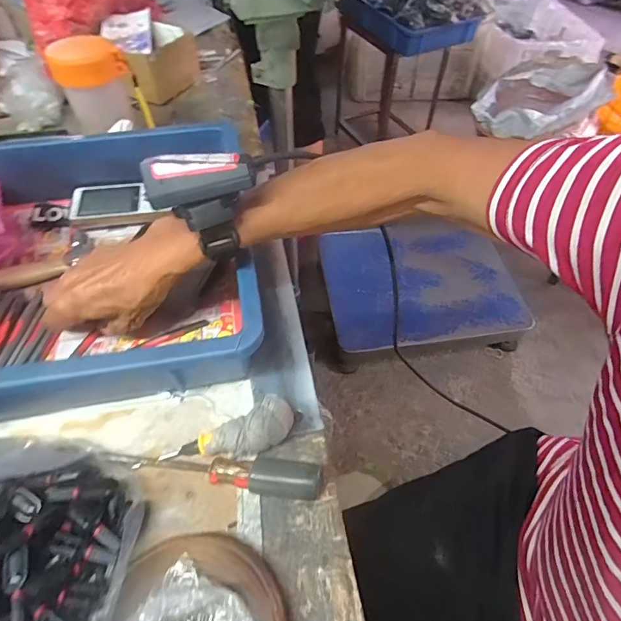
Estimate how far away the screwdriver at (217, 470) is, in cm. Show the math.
Edge pixels: (101, 456), (324, 483)
Actual span across the line of sight ~ 16.3 cm
Span in the image = sqrt((324 - 101)**2 + (483 - 456)**2) = 225 px
Focal length ~ 420 px
Depth = focal length * actual span / span in the image = 420 * 16.3 / 225 = 30.4 cm
